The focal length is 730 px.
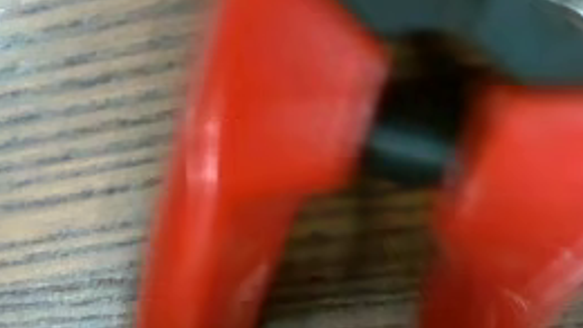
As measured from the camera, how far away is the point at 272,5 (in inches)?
2.92

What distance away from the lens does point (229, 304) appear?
86mm

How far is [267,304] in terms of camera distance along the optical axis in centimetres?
9.8

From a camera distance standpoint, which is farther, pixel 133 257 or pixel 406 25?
pixel 133 257

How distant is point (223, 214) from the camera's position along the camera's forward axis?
0.265ft

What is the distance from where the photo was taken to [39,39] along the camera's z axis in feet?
0.292

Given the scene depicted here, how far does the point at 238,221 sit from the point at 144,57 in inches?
0.91

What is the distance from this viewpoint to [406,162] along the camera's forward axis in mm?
80

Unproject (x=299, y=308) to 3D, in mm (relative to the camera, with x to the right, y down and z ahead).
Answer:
(1, 19, 97)

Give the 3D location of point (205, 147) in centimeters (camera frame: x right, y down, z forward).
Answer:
(-0.9, -0.2, 7.9)

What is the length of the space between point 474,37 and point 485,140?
0.011 metres

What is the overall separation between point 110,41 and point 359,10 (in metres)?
0.031

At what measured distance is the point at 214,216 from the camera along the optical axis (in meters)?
0.081

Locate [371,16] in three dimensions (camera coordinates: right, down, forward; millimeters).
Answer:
(8, -16, 76)

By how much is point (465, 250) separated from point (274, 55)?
0.098ft

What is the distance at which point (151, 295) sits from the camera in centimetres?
8.7

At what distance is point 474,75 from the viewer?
0.263ft

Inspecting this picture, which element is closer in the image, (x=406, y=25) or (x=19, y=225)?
(x=406, y=25)

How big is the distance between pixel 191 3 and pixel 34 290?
0.151ft

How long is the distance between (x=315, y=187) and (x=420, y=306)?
1.00 inches
